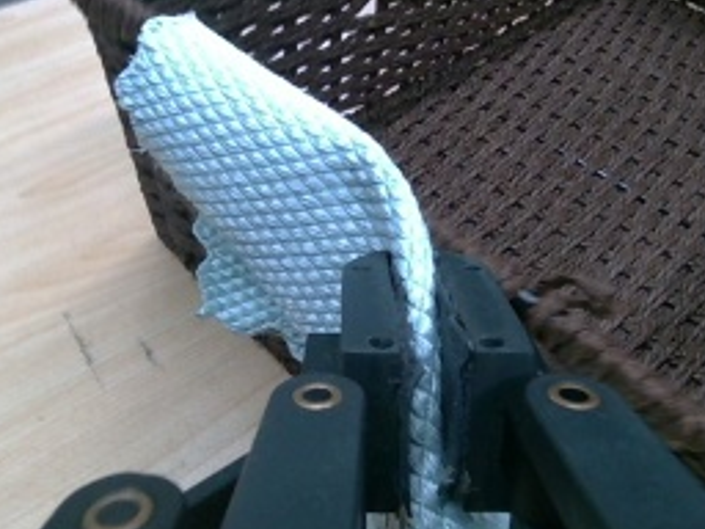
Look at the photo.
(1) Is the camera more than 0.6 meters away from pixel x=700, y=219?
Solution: No
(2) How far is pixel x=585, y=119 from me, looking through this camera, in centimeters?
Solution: About 32.8 centimeters from the camera.
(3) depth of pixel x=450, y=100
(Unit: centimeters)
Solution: Depth: 33.5 centimeters.
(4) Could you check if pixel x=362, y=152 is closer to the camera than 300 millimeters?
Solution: Yes
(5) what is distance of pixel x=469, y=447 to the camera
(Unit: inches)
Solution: Estimated at 3.2 inches.
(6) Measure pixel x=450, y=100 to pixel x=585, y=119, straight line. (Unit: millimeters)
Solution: Just about 74 millimeters.
